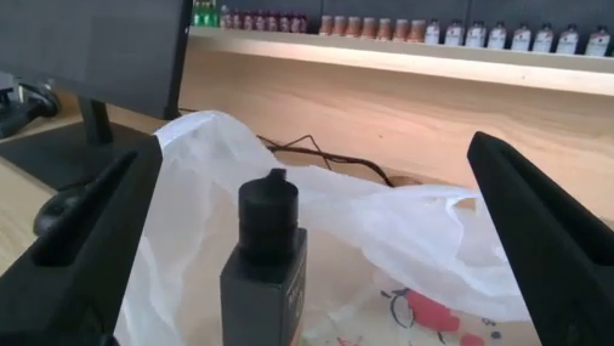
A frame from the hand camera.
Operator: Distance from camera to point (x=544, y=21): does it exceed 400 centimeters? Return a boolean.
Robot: false
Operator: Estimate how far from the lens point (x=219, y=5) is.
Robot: Roughly 216.2 centimeters from the viewpoint.
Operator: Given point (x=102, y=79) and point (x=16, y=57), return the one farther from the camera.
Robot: Point (x=16, y=57) lies farther out.
